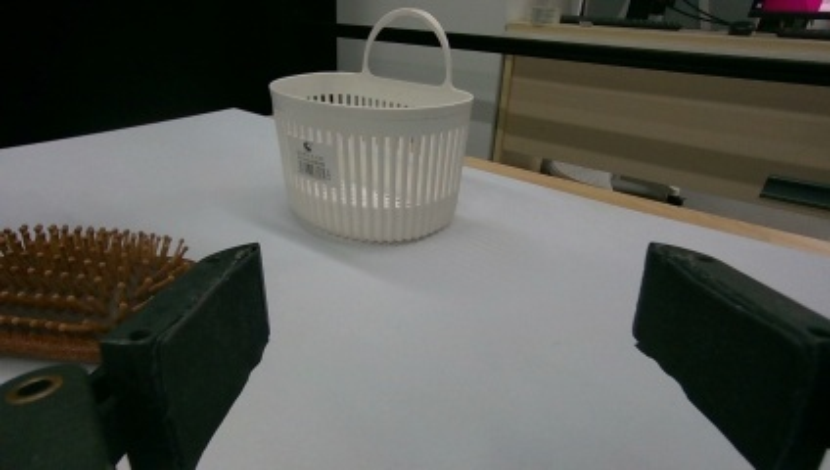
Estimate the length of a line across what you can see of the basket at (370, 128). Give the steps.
Actual size: about 13.7 cm
Edges: (281, 145), (468, 113)
Size in pixels = sqrt((468 - 281)^2 + (145 - 113)^2) = 190 px
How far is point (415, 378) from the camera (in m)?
0.203
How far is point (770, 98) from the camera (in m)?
1.075
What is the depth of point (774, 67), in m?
0.823
